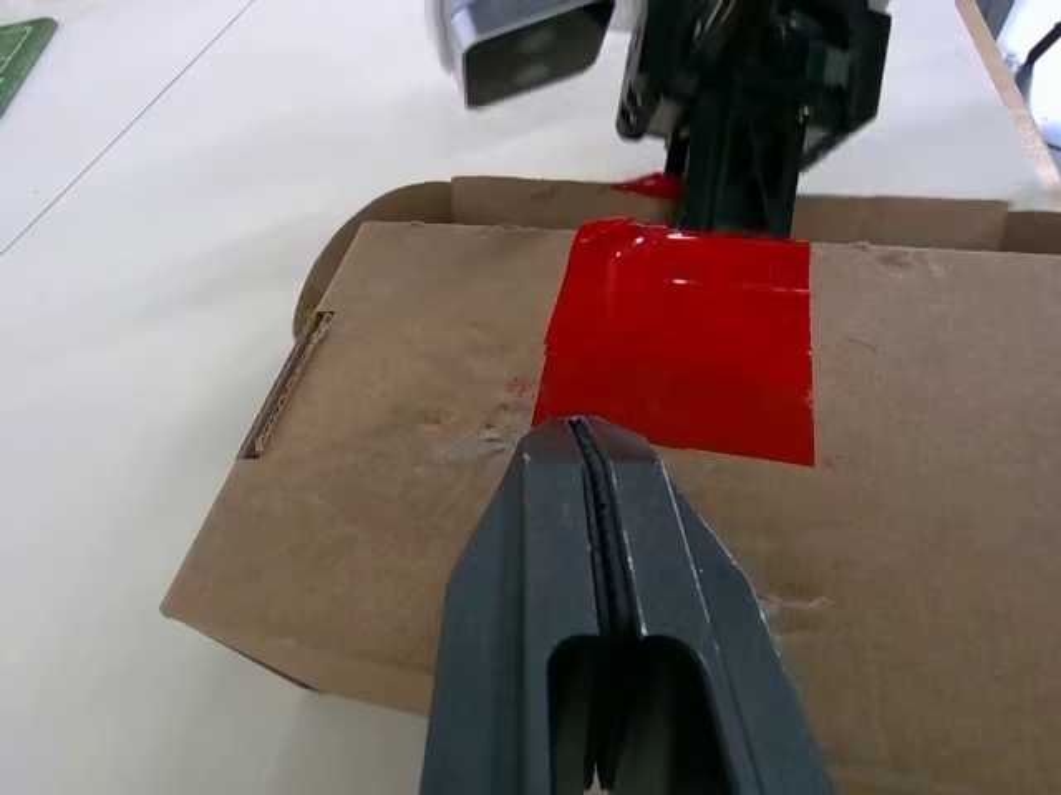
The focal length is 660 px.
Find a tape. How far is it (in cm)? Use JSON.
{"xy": [683, 340], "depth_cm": 11.7}
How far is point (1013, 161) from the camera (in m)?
0.220
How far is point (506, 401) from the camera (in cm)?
11.5
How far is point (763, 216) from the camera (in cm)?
14.3
